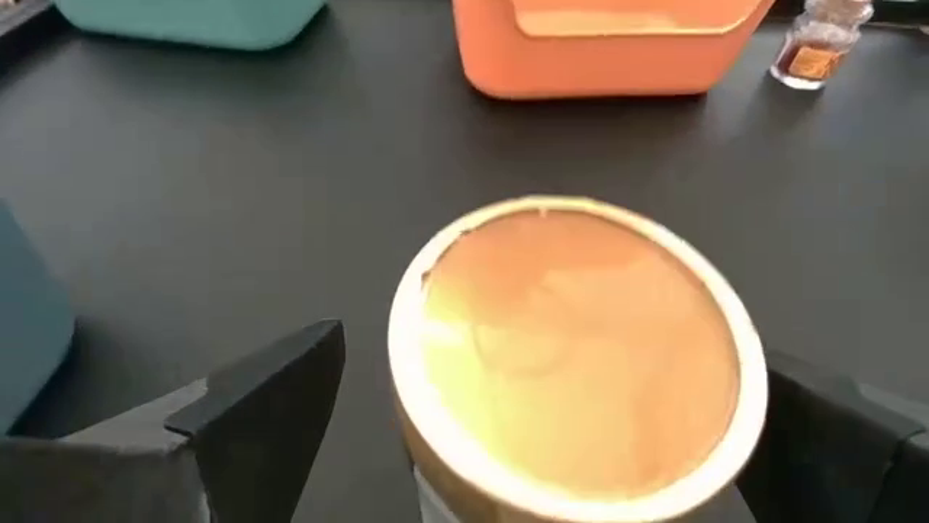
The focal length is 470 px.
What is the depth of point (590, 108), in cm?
31.3
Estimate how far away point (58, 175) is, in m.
0.258
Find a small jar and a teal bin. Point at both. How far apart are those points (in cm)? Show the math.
Small jar: pixel (823, 34), depth ≈ 31.2 cm
Teal bin: pixel (230, 23), depth ≈ 32.1 cm
Offset across the image ≈ 40.3 cm
Depth offset = 32.1 - 31.2 = 0.9 cm
Total distance = √(offset across the image² + depth offset²) = √(40.3² + 0.9²) = 40.3 cm
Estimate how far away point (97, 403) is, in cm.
17.6
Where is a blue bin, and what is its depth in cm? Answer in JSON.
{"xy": [37, 318], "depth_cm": 16.2}
